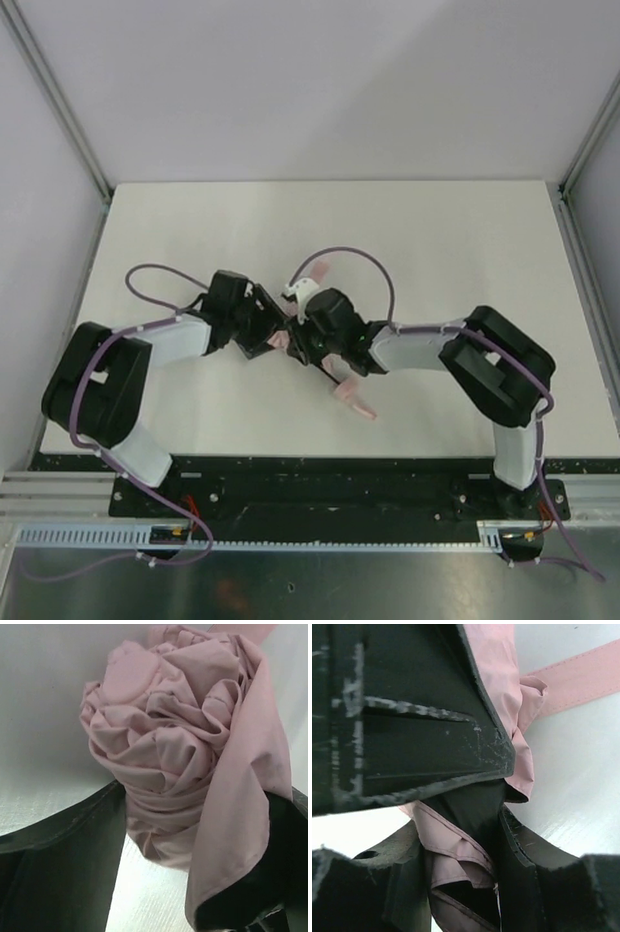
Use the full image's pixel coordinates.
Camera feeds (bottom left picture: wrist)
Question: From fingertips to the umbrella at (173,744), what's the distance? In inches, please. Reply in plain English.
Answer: Distance from the claw tips to the umbrella at (173,744) is estimated at 2.2 in.

